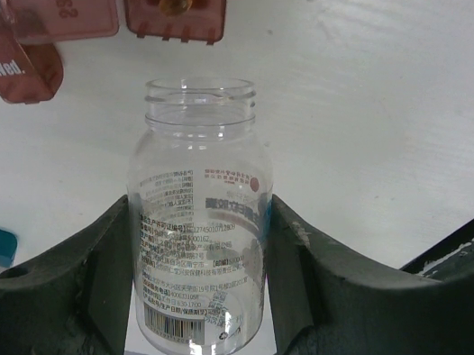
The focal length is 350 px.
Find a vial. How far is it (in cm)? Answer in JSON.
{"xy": [199, 186], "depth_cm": 10.3}
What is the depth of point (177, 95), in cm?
9.9
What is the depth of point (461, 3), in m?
0.133
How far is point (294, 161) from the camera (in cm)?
21.1
